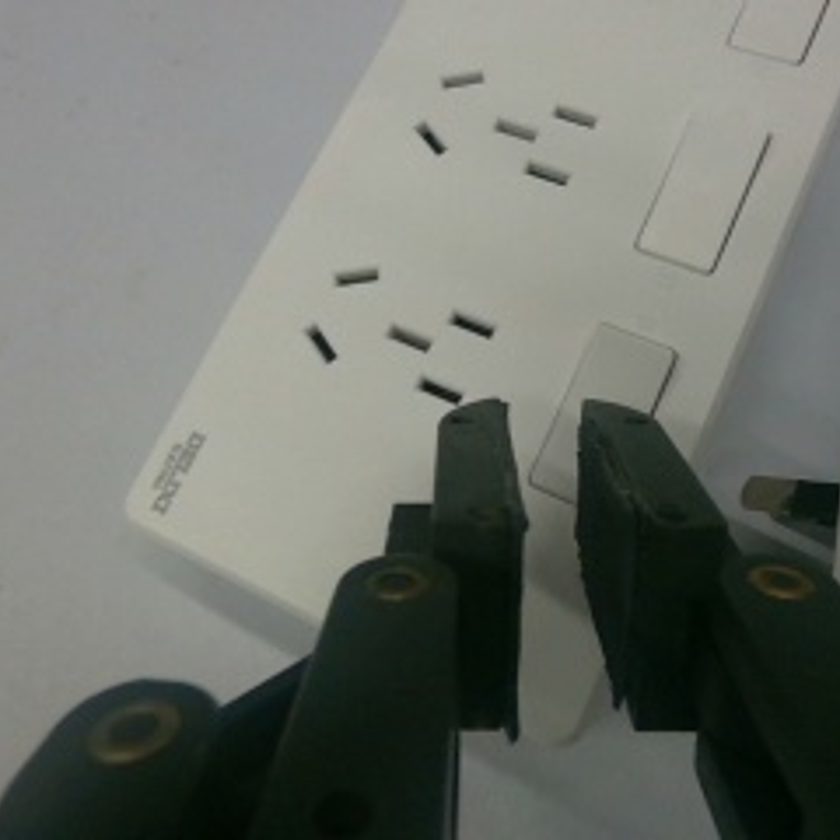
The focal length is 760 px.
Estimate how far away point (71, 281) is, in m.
0.177
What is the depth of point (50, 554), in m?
0.158
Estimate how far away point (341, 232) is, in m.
0.140
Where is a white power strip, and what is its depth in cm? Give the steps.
Position in the image: (533, 229)
Endpoints: (302, 191), (725, 377)
Span in the image = √((725 - 302)² + (377 - 191)²) = 462 px
Physical span ≈ 8.4 cm
Distance from the camera = focal length × physical span / span in the image = 760 × 8.4 / 462 = 13.8 cm
